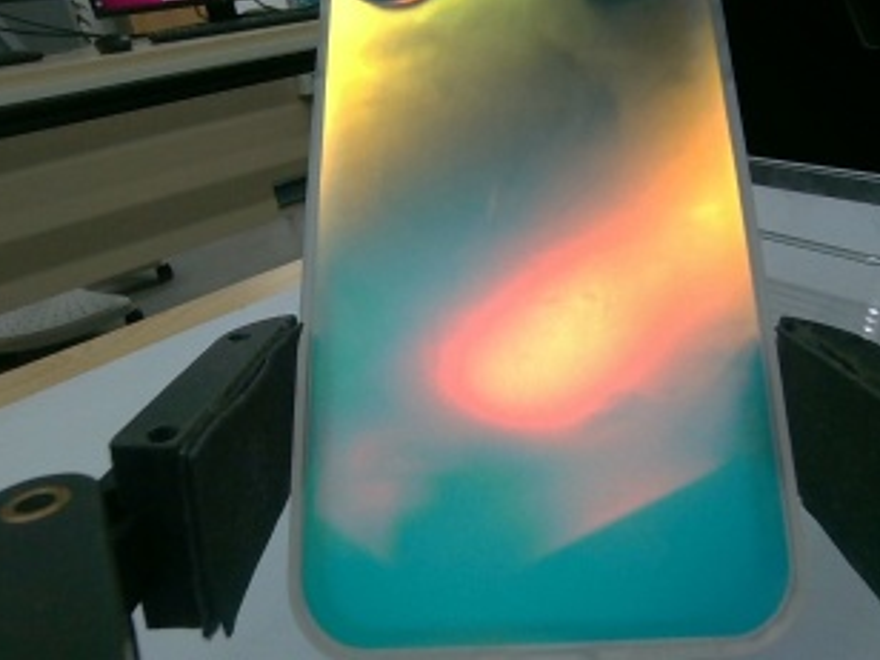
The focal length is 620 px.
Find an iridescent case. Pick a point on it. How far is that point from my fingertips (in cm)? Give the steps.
Where the fingertips would meet: pixel (521, 358), depth ≈ 11.4 cm
Iridescent case: pixel (541, 495), depth ≈ 9.2 cm
Forward = object depth - fingertip depth = 9.2 - 11.4 = -2.2 cm
Right of the fingertips ≈ 0.1 cm
Down from the fingertips ≈ 1.9 cm
Straight-line distance = √(forward² + right² + down²) = √((-2.2)² + 0.1² + 1.9²) = 2.9 cm
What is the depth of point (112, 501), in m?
0.068
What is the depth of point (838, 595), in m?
0.197
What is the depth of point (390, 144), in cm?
11.1
